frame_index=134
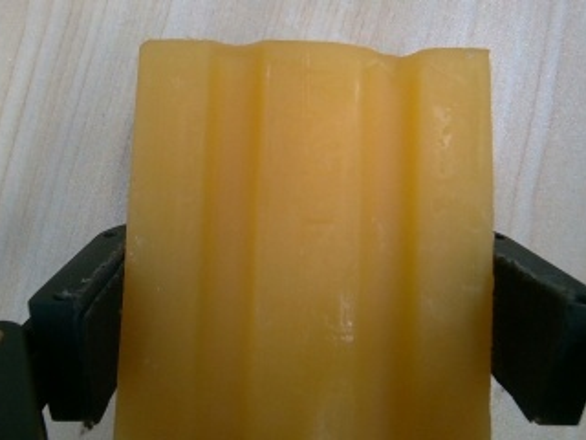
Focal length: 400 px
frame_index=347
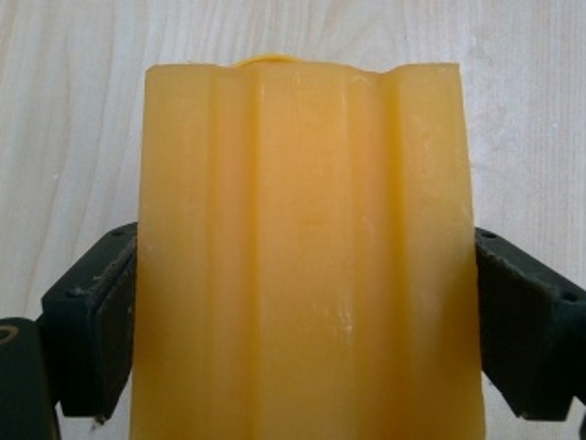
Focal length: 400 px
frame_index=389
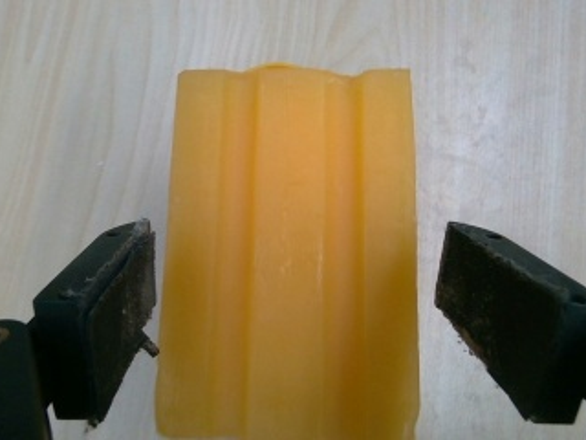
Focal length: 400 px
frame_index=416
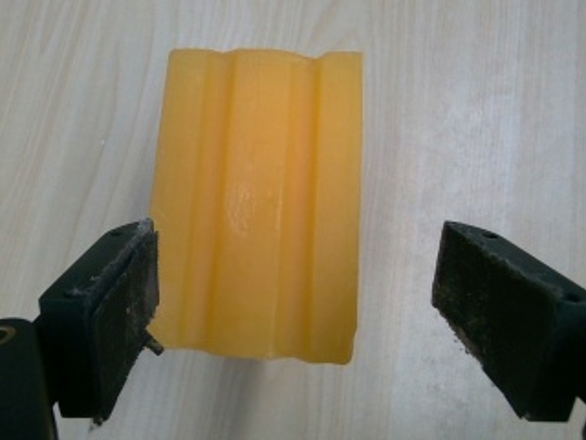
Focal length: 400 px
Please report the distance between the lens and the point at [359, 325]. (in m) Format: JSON {"value_m": 0.207}
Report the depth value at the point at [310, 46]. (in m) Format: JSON {"value_m": 0.238}
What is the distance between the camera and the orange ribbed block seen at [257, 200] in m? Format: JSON {"value_m": 0.131}
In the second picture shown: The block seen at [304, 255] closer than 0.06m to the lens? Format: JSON {"value": false}
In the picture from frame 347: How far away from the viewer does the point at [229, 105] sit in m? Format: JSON {"value_m": 0.075}
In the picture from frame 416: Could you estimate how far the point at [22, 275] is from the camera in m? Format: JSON {"value_m": 0.208}
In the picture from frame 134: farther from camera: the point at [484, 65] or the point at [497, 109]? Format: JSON {"value": "point at [497, 109]"}
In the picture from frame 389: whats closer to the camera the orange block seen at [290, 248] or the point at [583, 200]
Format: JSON {"value": "orange block seen at [290, 248]"}
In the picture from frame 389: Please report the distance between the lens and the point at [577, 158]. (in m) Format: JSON {"value_m": 0.206}
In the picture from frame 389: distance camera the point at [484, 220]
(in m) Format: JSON {"value_m": 0.200}
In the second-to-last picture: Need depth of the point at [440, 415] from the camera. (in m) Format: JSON {"value_m": 0.186}
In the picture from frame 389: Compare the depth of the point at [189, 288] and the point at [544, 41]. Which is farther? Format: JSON {"value": "point at [544, 41]"}
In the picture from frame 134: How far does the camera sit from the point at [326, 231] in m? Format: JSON {"value_m": 0.067}
